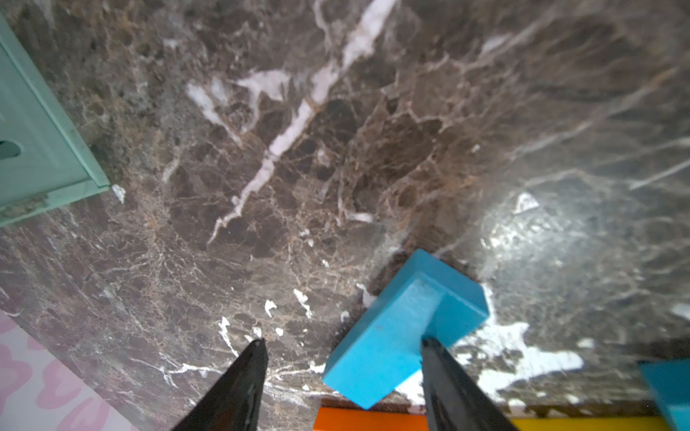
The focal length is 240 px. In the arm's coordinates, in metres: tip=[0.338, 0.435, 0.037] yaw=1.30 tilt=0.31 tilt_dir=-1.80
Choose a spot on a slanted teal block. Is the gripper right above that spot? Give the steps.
Slanted teal block: pixel (403, 332)
Where the gripper would land: (356, 317)
Error right in the picture ≈ 0.021 m
Error up in the picture ≈ 0.007 m, after correcting for the viewing angle (in raw pixels, the point is below the landing spot)
Picture right, in the arm's axes = (cos(yaw), sin(yaw)) = (cos(1.30), sin(1.30)) = (0.267, 0.964)
Picture up, in the arm's axes = (-sin(yaw), cos(yaw)) = (-0.964, 0.267)
Move = error right × picture right + error up × picture up = 0.021 × (0.267, 0.964) + 0.007 × (-0.964, 0.267) = (-0.001, 0.022) m
New position = tip + move = (0.338, 0.435) + (-0.001, 0.022) = (0.337, 0.457) m
Distance to move = √((-0.001)² + 0.022²) = 0.022 m
Lined up (within 0.02 m)? 0.022 ≥ 0.02, so no
